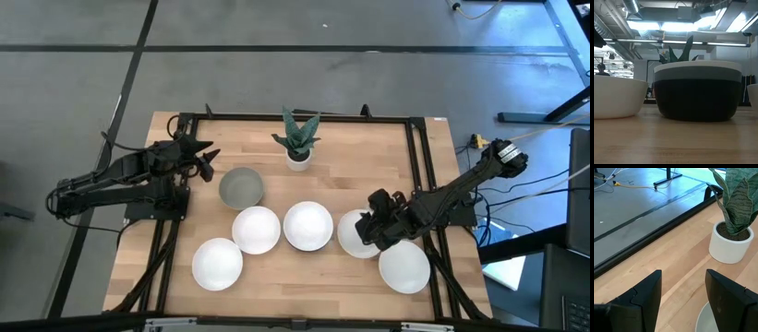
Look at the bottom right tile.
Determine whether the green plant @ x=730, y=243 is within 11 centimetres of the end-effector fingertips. no
